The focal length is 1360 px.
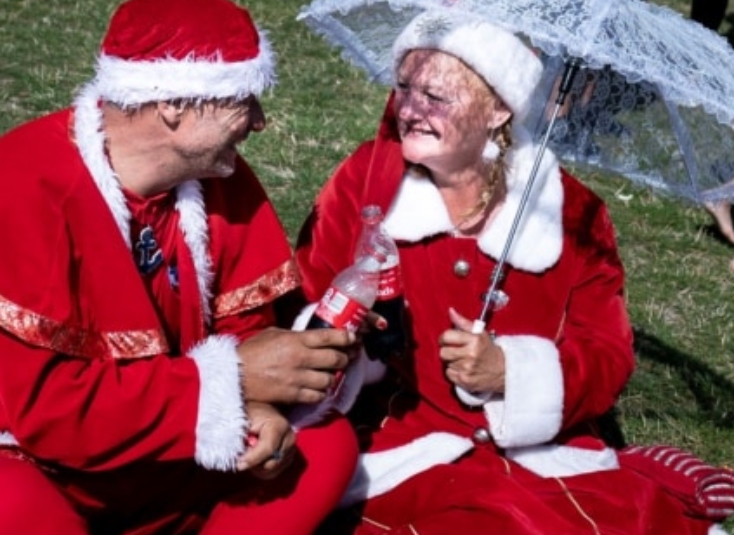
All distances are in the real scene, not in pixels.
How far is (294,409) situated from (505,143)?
801mm

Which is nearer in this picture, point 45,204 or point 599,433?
point 45,204

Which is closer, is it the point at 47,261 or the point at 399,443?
the point at 47,261

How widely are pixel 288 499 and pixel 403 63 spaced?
3.25ft

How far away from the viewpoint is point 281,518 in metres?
2.89

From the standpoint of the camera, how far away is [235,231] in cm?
301

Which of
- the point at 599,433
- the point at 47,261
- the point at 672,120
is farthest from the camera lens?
the point at 599,433

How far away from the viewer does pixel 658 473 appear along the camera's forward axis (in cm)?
363

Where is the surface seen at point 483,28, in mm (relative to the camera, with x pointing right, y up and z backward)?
(245, 509, -2933)

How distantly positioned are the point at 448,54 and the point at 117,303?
902mm

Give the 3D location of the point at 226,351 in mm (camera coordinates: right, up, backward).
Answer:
(-285, -170, -2730)

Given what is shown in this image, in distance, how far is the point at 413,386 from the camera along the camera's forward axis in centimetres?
334

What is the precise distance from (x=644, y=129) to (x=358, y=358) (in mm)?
874

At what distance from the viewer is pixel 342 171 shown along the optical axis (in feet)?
10.9

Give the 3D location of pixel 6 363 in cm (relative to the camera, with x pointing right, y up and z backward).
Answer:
(-70, -19, -257)

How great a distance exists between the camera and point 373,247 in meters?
3.04

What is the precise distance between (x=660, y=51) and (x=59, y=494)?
153cm

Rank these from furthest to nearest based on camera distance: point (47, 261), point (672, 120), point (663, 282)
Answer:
point (663, 282), point (672, 120), point (47, 261)

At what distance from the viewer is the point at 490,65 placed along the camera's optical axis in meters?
2.95

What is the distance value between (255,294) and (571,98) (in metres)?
0.84

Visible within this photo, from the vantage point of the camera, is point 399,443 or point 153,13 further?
point 399,443

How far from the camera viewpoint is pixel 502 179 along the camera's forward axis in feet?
10.5

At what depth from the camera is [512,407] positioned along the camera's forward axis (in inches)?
123
